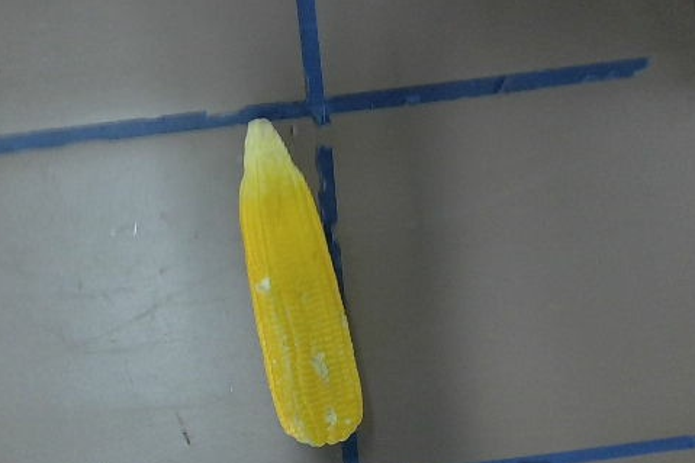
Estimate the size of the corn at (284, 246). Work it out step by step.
Actual size ≈ 18.1 cm
Edges: (258, 119), (326, 443)
Size in pixels = √((326 − 258)² + (443 − 119)²) = 331 px
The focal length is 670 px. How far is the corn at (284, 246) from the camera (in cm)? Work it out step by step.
Depth = focal length × actual size ÷ size in pixels = 670 × 18.1 ÷ 331 = 36.6 cm
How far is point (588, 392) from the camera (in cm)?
41.6
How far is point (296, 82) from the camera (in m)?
0.365
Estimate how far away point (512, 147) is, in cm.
37.5
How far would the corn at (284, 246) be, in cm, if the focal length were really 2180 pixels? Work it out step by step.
Depth = focal length × actual size ÷ size in pixels = 2180 × 18.1 ÷ 331 = 119.2 cm
